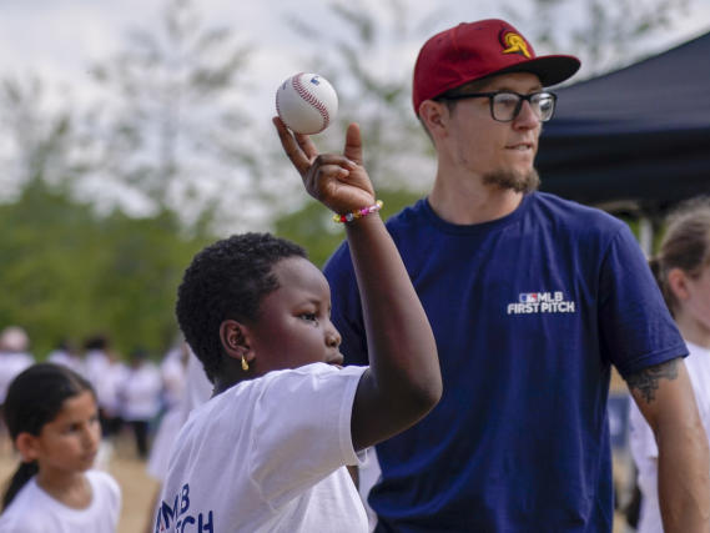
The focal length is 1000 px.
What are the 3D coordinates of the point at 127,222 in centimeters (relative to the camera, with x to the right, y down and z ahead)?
(-625, -120, 2770)

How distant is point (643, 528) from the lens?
4.11 meters

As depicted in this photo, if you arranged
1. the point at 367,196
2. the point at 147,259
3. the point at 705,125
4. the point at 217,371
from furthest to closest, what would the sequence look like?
the point at 147,259 > the point at 705,125 > the point at 217,371 > the point at 367,196

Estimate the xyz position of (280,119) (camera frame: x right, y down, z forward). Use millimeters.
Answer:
(-162, -320, 2178)

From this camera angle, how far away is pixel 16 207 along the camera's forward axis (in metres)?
31.3

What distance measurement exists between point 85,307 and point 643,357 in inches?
1106

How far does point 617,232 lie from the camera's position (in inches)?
115

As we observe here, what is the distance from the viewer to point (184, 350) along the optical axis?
656cm

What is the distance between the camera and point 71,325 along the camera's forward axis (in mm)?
29513

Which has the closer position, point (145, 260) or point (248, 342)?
point (248, 342)

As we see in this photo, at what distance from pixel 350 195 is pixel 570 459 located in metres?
1.27

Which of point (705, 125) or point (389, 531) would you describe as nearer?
point (389, 531)

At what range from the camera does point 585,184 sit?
4.95 m

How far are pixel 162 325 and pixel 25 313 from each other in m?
4.30

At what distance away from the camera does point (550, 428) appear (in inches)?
111

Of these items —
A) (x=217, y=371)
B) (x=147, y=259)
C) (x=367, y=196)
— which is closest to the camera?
(x=367, y=196)

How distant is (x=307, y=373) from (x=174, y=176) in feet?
81.4

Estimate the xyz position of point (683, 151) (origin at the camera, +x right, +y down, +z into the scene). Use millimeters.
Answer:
(1519, -532, 4619)

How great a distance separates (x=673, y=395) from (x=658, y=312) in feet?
0.79

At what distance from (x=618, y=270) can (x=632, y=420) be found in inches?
63.3

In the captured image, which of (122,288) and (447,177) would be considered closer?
(447,177)

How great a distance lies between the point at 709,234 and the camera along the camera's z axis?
13.5ft

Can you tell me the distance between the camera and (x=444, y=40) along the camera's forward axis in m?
3.24
